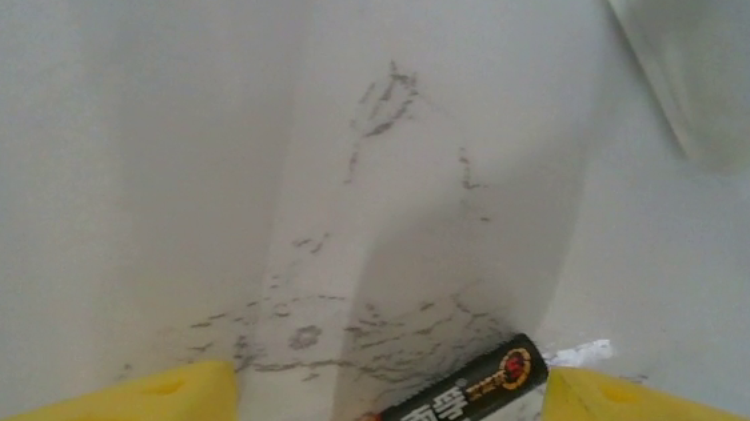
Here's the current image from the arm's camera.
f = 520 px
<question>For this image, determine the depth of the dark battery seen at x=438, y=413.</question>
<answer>0.094 m</answer>
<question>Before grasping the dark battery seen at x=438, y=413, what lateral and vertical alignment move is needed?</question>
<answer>right by 0.008 m, down by 0.002 m</answer>
